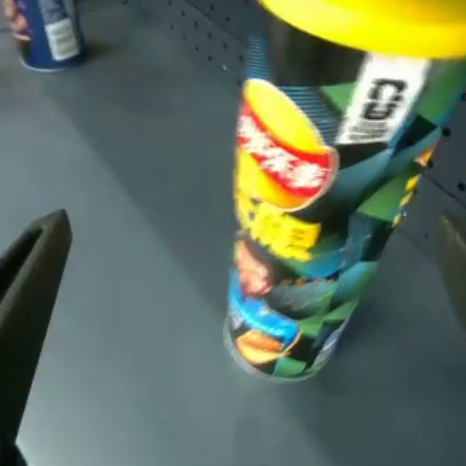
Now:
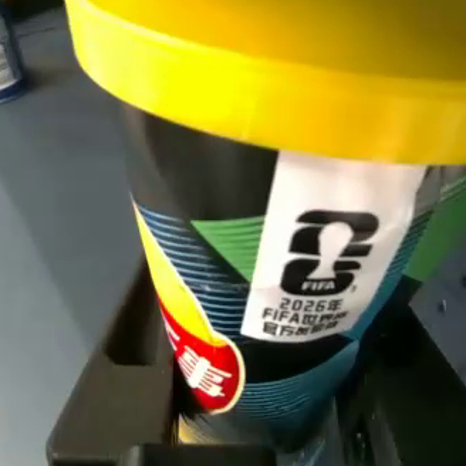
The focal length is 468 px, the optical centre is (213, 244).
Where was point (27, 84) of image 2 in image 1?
[84, 55]
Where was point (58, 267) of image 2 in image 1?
[135, 194]
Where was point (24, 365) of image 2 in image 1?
[120, 261]
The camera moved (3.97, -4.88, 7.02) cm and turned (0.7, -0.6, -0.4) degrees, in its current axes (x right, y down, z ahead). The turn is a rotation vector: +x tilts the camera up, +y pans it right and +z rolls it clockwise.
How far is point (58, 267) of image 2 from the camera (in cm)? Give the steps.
Match in image 1: (135, 194)
Lens distortion: small
Corrected for the turn = (135, 194) rotated by (-0.7, 0.6, 0.4) degrees = (140, 199)
Parallax in x = 140 − 58 = 82 px
Pixels from centre = 140 − 213 = -73 px
Depth = (focal length × move right − pixels from centre × move ahead) ÷ parallax = (468 × 3.97 − (-73) × 7.02) ÷ 82 = (1857.96 − (-512.46)) ÷ 82 = 2370.42 ÷ 82 = 28.9 cm
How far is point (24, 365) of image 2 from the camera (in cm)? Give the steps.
Match in image 1: (120, 261)
Lens distortion: small
Corrected for the turn = (120, 261) rotated by (-0.7, 0.6, 0.4) degrees = (125, 266)
Parallax in x = 125 − 24 = 101 px
Pixels from centre = 125 − 213 = -88 px
Depth = (focal length × move right − pixels from centre × move ahead) ÷ parallax = (468 × 3.97 − (-88) × 7.02) ÷ 101 = (1857.96 − (-617.76)) ÷ 101 = 2475.72 ÷ 101 = 24.5 cm
